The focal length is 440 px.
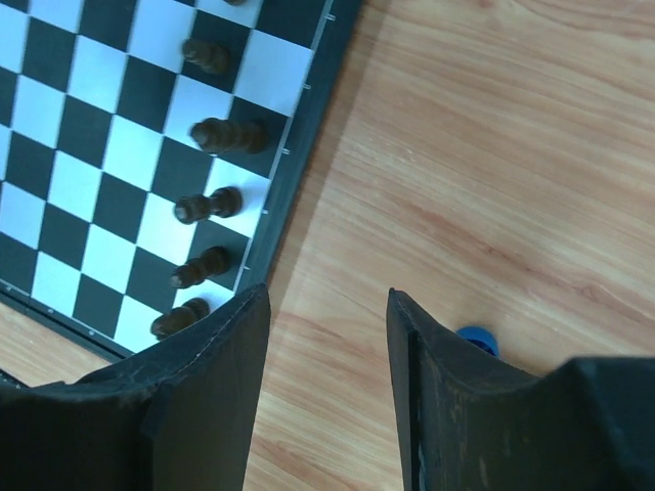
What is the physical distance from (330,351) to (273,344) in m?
0.04

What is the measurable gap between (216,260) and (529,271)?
6.83 inches

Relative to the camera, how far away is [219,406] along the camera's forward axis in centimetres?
9.3

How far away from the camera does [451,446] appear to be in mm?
60

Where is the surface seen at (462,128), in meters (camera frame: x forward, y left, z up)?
(0.230, -0.072, 0.062)

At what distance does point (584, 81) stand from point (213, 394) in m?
0.22

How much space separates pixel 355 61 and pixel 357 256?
0.357ft

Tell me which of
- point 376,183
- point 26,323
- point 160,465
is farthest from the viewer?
point 26,323

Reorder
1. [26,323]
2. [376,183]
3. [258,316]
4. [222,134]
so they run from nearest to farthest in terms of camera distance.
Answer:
1. [258,316]
2. [222,134]
3. [376,183]
4. [26,323]

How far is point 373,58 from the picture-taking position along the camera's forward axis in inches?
9.30

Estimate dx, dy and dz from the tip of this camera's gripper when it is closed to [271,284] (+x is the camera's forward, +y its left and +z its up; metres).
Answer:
(0.130, 0.035, -0.008)

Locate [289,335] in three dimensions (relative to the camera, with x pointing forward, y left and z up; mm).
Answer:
(282, 24, -57)

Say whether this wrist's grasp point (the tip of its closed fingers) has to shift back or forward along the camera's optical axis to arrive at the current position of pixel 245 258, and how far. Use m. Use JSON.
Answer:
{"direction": "forward", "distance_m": 0.108}

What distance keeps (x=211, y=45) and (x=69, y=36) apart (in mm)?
104

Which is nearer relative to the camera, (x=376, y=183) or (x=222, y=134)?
(x=222, y=134)

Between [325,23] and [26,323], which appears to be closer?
[325,23]

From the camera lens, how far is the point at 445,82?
22.8 cm

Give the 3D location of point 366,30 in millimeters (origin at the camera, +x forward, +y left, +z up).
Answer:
(234, -21, 116)

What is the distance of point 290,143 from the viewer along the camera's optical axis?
0.24m

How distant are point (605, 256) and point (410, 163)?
0.11 m

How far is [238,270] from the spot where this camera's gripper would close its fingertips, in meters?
0.12

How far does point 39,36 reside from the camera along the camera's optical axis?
269 millimetres

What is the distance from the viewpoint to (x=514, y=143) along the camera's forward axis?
0.22 meters

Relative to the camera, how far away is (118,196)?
0.28 metres

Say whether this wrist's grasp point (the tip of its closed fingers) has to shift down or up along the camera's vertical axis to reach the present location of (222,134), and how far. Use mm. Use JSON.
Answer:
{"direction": "up", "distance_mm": 67}

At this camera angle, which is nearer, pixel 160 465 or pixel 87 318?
pixel 160 465

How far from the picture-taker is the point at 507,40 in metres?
0.22
